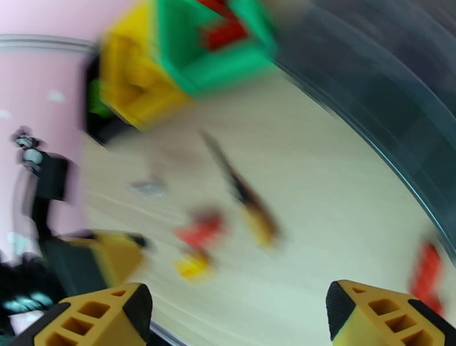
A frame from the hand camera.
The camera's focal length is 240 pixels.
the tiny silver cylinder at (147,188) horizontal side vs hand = left
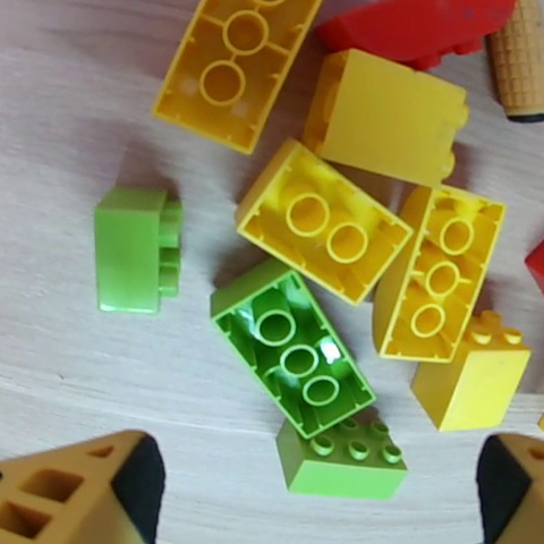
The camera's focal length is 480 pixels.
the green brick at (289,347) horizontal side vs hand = left
